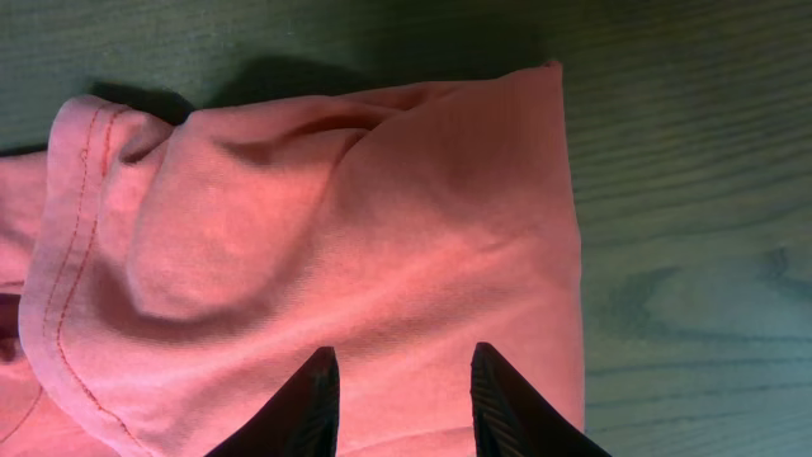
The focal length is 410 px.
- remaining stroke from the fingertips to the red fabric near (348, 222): 64 millimetres
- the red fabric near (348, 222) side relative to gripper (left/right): left
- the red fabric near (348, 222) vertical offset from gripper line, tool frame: up by 11 millimetres
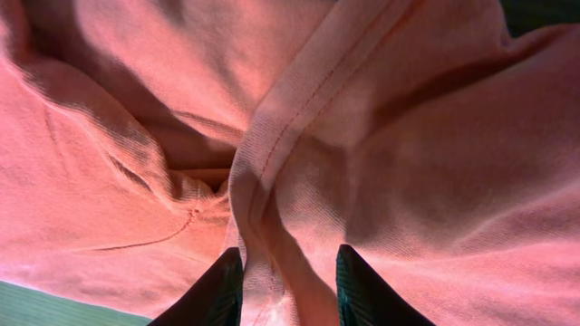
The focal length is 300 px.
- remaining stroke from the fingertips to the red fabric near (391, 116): 25 millimetres
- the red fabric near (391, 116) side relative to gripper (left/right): right
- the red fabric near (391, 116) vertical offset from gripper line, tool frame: up by 44 millimetres
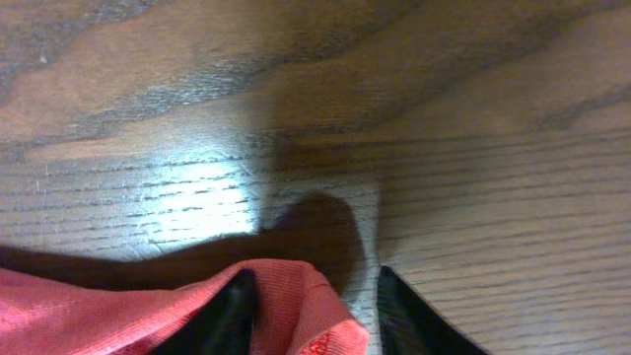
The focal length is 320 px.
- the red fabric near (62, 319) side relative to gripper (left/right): left
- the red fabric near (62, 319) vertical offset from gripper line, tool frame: down by 8 millimetres
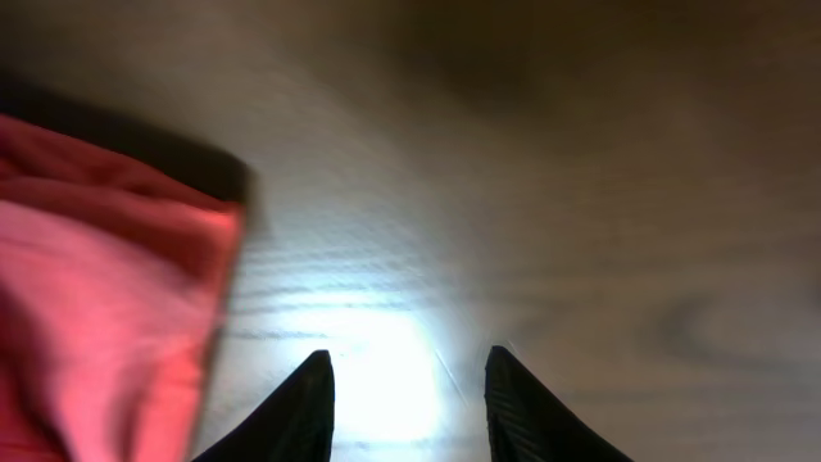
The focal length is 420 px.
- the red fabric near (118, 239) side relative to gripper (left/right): left
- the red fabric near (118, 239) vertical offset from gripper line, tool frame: up by 1 millimetre
